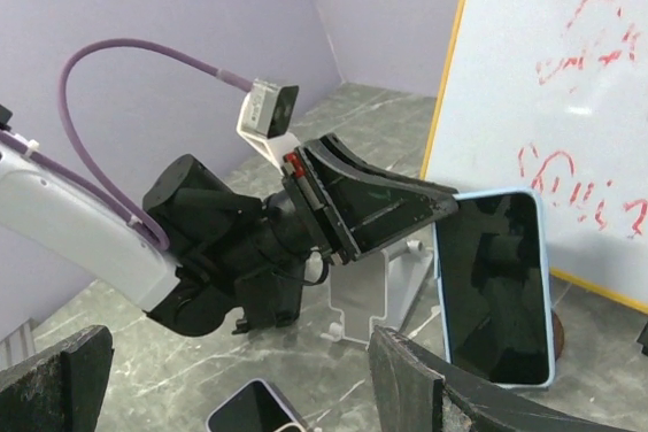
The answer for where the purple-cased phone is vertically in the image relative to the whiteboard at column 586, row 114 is down.
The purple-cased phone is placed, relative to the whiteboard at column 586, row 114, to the left in this shot.
